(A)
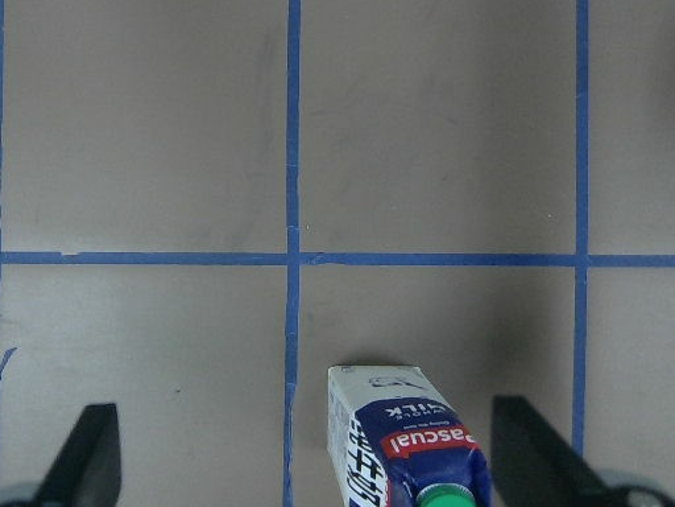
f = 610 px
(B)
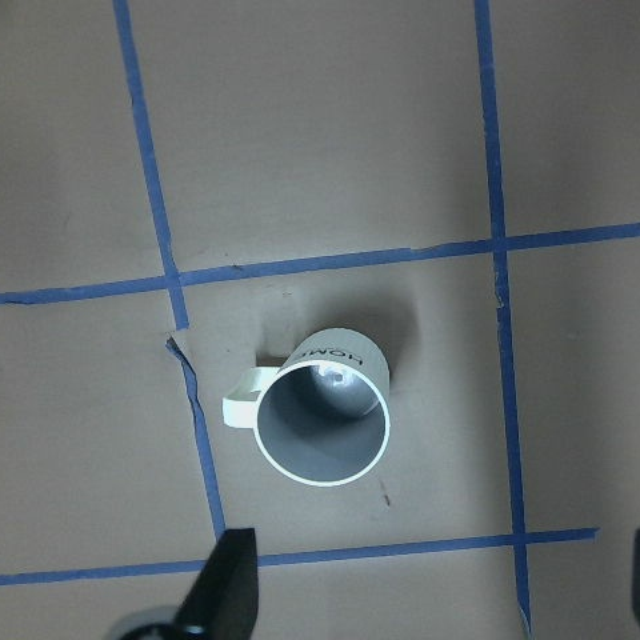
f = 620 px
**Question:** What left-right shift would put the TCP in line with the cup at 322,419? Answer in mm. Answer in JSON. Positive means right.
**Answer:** {"right_mm": -66}

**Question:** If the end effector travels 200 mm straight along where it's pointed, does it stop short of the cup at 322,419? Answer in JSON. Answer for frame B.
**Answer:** {"result": true}

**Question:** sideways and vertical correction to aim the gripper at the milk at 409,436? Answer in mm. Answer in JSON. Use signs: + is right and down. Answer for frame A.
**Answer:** {"right_mm": 74, "down_mm": 96}

